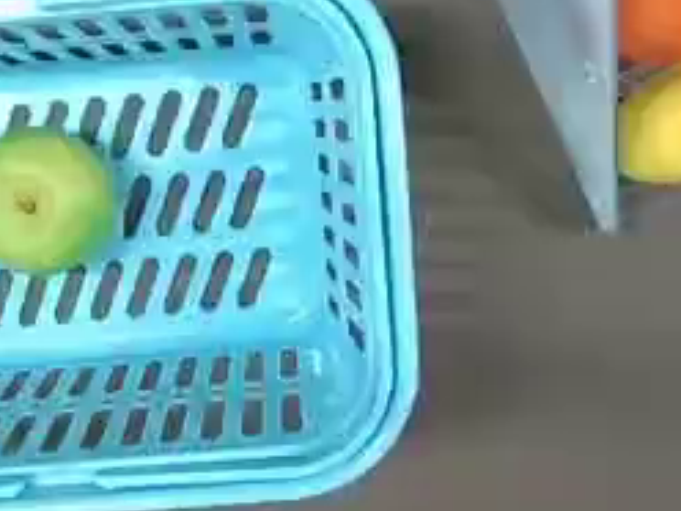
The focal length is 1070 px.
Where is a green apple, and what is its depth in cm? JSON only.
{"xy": [42, 201], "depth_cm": 55.4}
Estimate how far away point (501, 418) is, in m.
0.642
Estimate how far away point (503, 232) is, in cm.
62.4
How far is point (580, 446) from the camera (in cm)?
64.4
